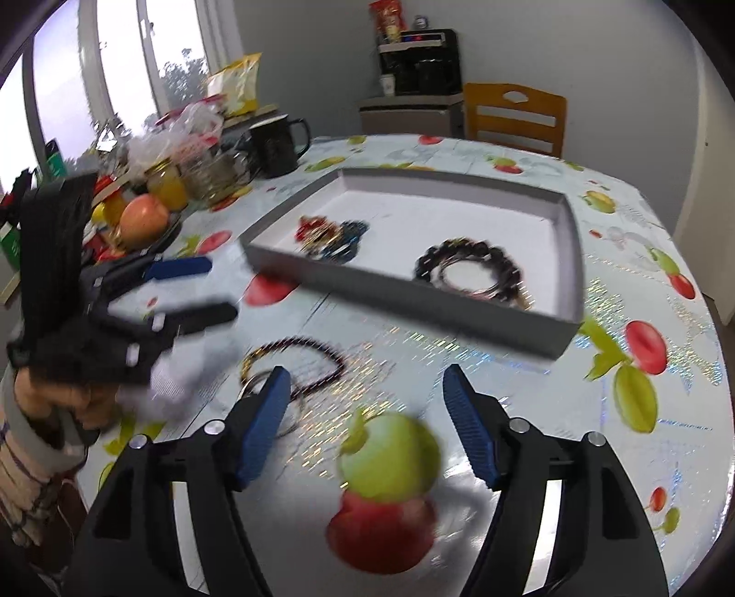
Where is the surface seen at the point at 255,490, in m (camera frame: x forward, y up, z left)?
(0.123, -0.105, 0.060)

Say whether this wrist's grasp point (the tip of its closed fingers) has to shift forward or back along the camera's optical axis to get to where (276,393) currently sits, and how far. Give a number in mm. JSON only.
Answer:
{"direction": "back", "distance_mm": 26}

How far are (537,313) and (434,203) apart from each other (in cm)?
21.2

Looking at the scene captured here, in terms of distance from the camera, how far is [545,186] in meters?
0.33

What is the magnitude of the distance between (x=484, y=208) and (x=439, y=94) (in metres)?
1.07

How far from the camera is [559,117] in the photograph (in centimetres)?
69.8

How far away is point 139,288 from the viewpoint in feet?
0.98

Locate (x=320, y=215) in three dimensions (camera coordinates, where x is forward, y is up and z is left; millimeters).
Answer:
(333, 106, 53)

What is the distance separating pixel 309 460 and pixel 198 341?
14.7cm

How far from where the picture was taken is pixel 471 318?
168mm

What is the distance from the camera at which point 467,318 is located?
0.17 meters

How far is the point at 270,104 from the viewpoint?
971 mm

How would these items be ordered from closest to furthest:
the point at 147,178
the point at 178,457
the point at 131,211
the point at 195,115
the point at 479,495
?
the point at 178,457
the point at 479,495
the point at 131,211
the point at 147,178
the point at 195,115

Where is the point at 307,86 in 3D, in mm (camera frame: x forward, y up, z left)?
(1091, 1073, 279)

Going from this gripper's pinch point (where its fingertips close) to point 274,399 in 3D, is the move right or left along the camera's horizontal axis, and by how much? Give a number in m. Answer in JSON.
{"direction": "left", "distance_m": 0.035}

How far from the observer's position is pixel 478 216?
10.94 inches

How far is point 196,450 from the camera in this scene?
6.2 centimetres

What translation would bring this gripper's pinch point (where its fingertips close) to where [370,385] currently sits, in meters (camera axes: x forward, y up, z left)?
(0.037, -0.014, -0.003)

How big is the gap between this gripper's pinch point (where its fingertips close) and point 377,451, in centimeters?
4.4

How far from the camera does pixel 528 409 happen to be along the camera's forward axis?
13.4 cm

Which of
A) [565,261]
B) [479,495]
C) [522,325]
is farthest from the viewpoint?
[565,261]

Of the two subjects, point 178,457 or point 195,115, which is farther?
point 195,115

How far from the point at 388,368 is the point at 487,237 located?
0.17 m

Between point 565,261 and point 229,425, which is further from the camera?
point 565,261

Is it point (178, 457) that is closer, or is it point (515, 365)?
point (178, 457)

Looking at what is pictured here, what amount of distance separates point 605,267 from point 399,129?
3.399ft

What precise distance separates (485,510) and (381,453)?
0.07 metres
